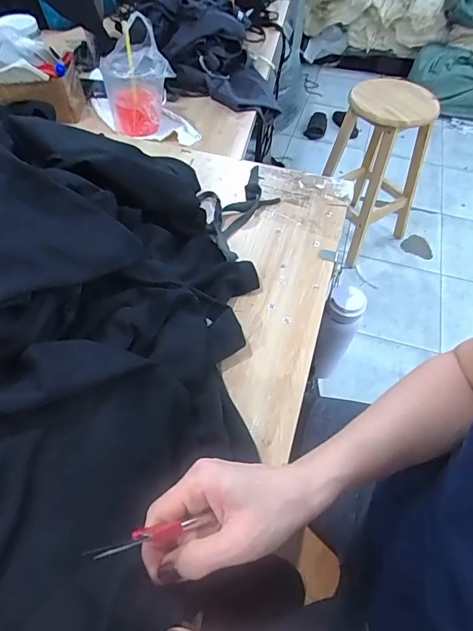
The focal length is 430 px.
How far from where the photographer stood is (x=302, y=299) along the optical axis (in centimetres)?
62.8

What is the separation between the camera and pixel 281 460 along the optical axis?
1.598 ft

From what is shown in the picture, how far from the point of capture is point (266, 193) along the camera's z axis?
770 millimetres

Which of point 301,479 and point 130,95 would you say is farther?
point 130,95

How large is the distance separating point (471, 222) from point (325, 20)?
141.1 cm

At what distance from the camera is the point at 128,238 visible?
1.688 ft

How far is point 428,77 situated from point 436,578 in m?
2.373

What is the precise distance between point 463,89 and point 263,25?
138.1cm

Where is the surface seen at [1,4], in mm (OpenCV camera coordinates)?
(-680, -901, 1228)

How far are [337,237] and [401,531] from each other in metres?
0.454

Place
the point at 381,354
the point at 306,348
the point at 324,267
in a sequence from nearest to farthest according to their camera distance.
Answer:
1. the point at 306,348
2. the point at 324,267
3. the point at 381,354

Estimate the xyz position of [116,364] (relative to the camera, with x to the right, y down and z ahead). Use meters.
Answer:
(-0.114, 0.047, 0.410)

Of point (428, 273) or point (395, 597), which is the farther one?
point (428, 273)

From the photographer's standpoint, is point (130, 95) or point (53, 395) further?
point (130, 95)

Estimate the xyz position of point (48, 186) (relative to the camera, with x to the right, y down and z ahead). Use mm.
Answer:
(-203, -139, 460)

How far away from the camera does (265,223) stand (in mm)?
718

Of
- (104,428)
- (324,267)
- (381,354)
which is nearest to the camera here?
(104,428)

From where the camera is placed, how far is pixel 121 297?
508mm

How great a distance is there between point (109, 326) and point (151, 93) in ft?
2.054

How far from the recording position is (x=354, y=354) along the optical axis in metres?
1.471

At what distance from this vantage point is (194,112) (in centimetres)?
101.8

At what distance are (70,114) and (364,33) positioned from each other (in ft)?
6.737

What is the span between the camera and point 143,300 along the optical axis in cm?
52.0
